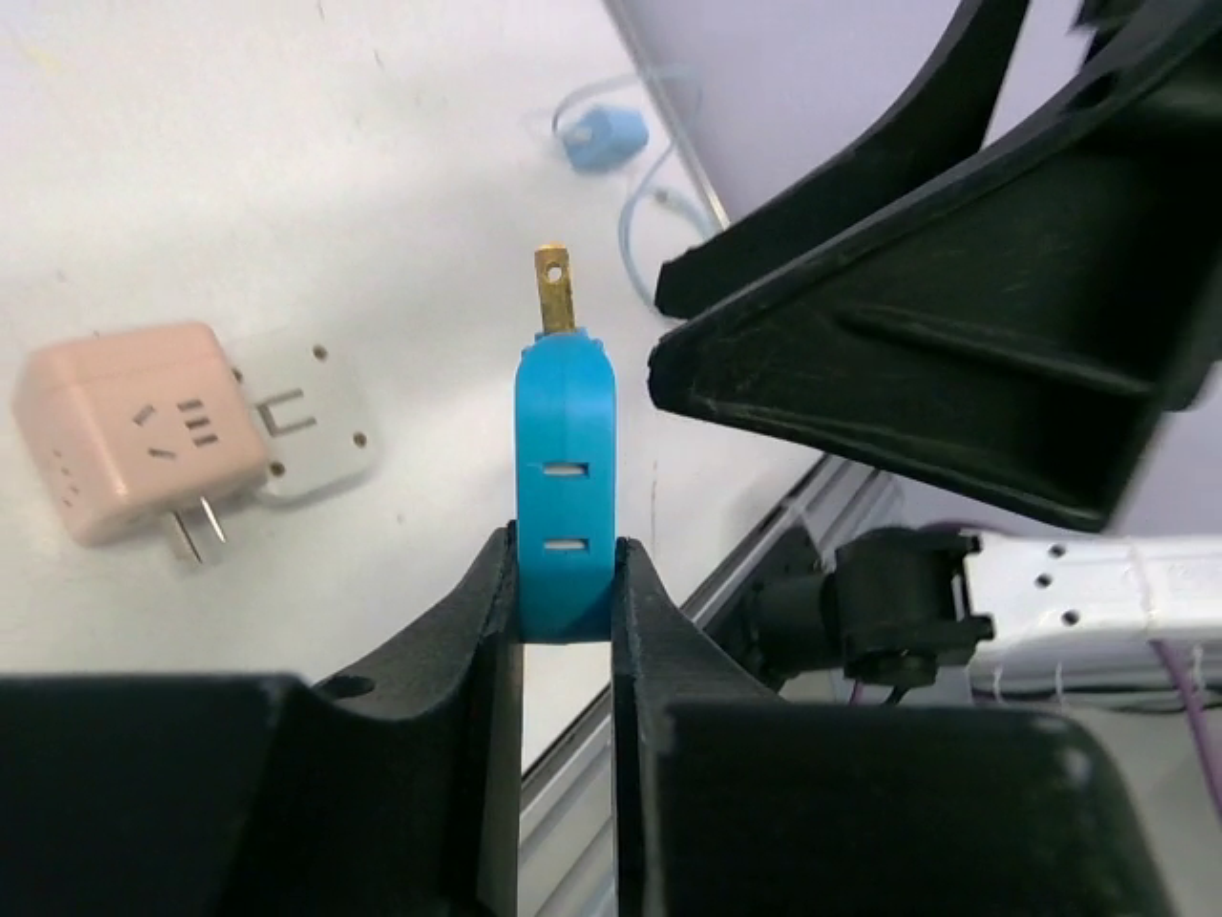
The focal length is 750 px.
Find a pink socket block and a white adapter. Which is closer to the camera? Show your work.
Pink socket block: pixel (134, 421), depth ≈ 23.5 cm
White adapter: pixel (312, 415), depth ≈ 30.3 cm
Depths: 23.5 < 30.3
Closer to the camera: pink socket block
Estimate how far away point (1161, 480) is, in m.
0.600
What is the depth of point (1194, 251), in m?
0.110
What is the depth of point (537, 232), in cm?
48.0
